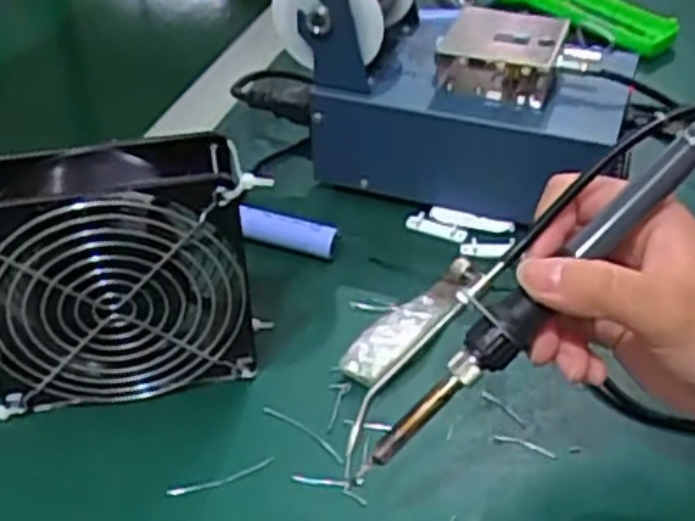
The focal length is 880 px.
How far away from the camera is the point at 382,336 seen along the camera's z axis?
0.441m

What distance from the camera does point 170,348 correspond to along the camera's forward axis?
41.2cm

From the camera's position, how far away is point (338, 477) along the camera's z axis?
39.6 centimetres

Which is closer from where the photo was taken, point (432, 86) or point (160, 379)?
point (160, 379)

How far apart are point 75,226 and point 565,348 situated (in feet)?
0.666

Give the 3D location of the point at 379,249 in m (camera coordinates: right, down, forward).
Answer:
(0.019, -0.007, 0.510)

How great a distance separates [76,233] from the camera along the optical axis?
36.7 centimetres

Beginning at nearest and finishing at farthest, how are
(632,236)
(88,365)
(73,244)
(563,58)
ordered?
(632,236)
(73,244)
(88,365)
(563,58)

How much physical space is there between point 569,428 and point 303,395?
128 millimetres

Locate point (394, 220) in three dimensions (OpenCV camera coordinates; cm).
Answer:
(2.8, -2.4, 52.9)

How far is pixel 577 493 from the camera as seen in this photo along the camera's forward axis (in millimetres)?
391

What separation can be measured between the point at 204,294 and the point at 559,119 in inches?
8.65

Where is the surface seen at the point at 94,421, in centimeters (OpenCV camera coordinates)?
(-12.0, 7.6, 42.2)

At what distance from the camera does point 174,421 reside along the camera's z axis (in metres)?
0.421

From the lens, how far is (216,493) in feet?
1.279

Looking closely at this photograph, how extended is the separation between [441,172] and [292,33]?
0.118 metres

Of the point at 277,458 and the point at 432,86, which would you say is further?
the point at 432,86

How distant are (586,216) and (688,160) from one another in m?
0.042

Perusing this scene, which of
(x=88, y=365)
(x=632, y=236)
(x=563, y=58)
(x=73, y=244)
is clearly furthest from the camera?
(x=563, y=58)

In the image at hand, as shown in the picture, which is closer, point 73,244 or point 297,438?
point 73,244

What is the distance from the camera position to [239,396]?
1.417 ft

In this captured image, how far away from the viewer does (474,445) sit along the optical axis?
40.5cm

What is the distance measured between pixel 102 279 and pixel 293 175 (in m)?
0.215
